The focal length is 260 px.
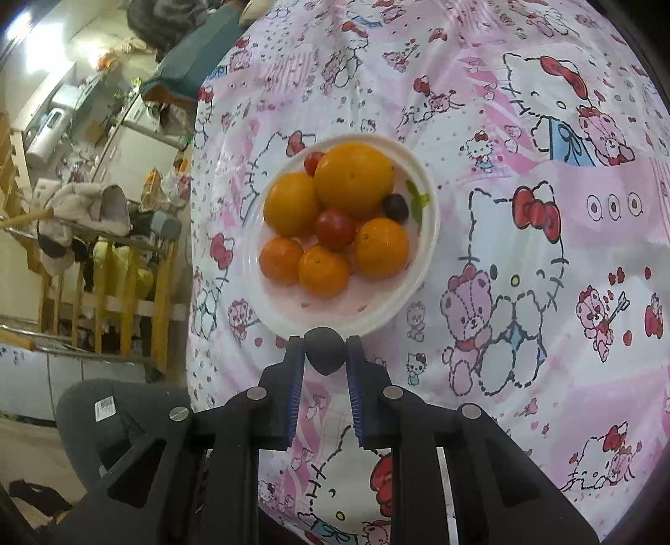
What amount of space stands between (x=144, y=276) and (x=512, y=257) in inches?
77.07

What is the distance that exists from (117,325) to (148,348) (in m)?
0.35

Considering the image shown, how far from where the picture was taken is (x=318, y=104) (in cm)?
27.2

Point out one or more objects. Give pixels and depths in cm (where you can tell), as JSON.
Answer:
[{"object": "bright ceiling lamp", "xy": [18, 25]}, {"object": "white plate", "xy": [426, 260], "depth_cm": 15.8}]

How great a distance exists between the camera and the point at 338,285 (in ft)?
0.67

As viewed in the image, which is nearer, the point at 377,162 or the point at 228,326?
the point at 377,162

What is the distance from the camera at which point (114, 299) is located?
4.164 ft

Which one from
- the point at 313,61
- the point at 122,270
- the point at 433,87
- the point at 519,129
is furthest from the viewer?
the point at 122,270

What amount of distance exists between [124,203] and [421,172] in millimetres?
1579

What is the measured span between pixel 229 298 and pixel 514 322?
27.1cm

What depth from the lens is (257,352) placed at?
0.25 meters

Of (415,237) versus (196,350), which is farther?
(196,350)

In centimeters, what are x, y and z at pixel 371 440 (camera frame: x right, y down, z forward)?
(1.4, 4.7, 6.4)

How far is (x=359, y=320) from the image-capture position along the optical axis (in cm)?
18.6

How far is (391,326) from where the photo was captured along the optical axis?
0.603 feet

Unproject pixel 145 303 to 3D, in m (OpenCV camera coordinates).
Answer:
(-1.128, 0.152, 1.335)

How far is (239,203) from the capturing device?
30.3 cm

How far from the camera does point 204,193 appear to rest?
0.42 metres
